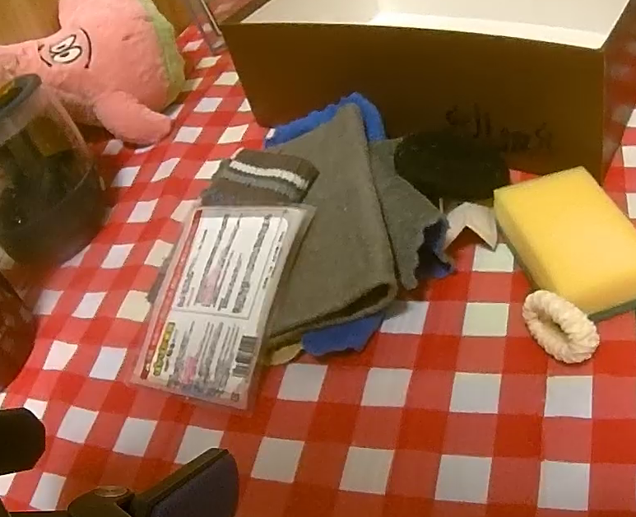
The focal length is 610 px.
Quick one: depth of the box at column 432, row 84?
approx. 17.3 inches

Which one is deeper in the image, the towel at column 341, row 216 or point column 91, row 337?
point column 91, row 337

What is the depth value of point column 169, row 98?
approx. 26.3 inches

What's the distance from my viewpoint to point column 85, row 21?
approx. 23.5 inches

